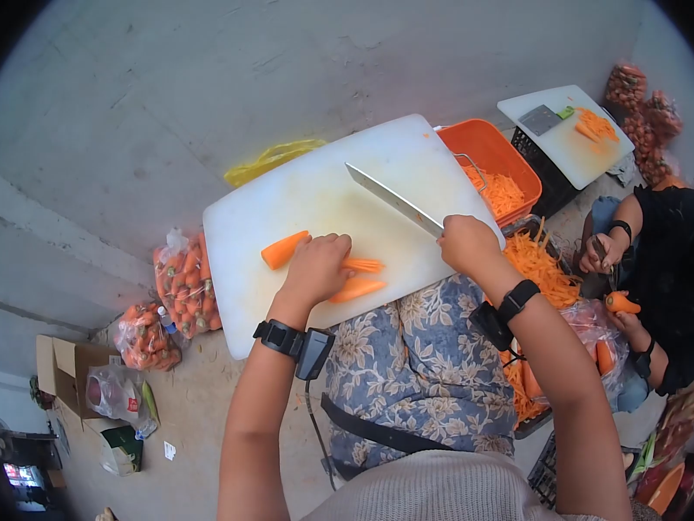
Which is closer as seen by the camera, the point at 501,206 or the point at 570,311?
the point at 570,311

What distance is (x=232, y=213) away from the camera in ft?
1.72

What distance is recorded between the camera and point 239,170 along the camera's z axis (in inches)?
28.83

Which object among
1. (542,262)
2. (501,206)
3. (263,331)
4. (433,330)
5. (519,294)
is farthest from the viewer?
(501,206)

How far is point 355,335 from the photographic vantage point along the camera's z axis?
0.44 meters

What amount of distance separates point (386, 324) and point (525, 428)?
1.558 feet

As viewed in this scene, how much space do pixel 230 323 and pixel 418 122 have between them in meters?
0.58

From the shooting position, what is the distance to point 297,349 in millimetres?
327

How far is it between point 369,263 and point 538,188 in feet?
1.71

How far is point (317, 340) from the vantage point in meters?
0.32

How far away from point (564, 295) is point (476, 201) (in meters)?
0.37

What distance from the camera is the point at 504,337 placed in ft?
0.95

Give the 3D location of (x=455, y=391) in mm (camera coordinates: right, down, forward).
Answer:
(180, 215, 380)

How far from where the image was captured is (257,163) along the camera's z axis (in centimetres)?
72.0

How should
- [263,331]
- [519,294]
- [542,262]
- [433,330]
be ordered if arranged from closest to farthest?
[519,294], [263,331], [433,330], [542,262]

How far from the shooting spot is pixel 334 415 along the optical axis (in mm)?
417

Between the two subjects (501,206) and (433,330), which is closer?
(433,330)

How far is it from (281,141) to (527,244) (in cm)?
76.1

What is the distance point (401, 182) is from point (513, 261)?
1.308 feet

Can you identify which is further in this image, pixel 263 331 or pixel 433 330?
pixel 433 330

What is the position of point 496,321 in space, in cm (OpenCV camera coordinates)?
(18.9, 7.5, 29.2)

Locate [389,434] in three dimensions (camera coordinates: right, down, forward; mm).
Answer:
(67, 273, 351)

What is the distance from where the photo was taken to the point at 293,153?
714 millimetres
